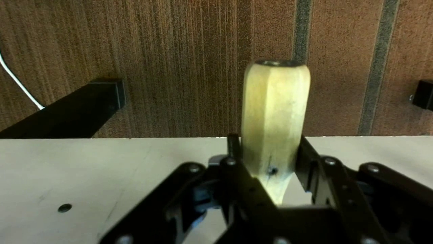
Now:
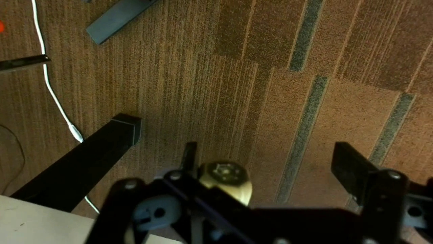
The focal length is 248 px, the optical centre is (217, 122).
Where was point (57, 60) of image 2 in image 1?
[7, 30]
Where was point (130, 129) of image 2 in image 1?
[111, 89]
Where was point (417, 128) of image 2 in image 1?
[413, 13]
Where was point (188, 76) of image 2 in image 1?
[163, 13]
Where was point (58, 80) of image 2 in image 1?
[14, 56]
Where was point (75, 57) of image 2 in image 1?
[28, 21]
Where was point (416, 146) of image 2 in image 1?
[416, 34]
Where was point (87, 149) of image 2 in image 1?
[67, 105]
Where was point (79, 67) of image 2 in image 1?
[36, 33]
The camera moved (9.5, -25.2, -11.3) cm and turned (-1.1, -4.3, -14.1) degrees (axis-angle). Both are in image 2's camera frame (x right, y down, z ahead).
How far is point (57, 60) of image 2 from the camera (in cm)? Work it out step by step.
Match in image 1: (7, 30)
Lens distortion: small
Without the rotation = (7, 30) rotated by (1.1, 4.3, 14.1) degrees = (63, -14)
Disparity in y = -14 − 60 = -74 px
Pixels from centre = -14 − 122 = -136 px
Depth = (focal length × move down − pixels from centre × move ahead) / disparity = (248 × (-25.2) − (-136) × (-11.3)) / (-74) = (-6249.6 − 1536.8) / (-74) = -7786.4 / (-74) = 105.2 cm
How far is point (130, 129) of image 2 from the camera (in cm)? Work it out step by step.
Match in image 1: (111, 89)
Lens distortion: small
Without the rotation = (111, 89) rotated by (1.1, 4.3, 14.1) degrees = (143, 63)
Disparity in y = 63 − 129 = -66 px
Pixels from centre = 63 − 122 = -59 px
Depth = (focal length × move down − pixels from centre × move ahead) / disparity = (248 × (-25.2) − (-59) × (-11.3)) / (-66) = (-6249.6 − 666.7) / (-66) = -6916.3 / (-66) = 104.8 cm
